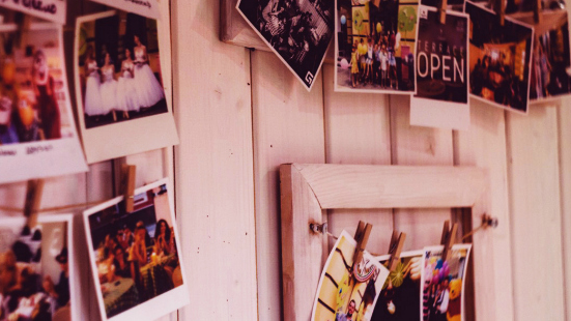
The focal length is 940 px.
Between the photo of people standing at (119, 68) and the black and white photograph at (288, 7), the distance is 0.17 meters.
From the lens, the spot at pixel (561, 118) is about 1.06 meters away.
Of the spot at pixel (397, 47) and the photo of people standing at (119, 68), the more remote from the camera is the spot at pixel (397, 47).
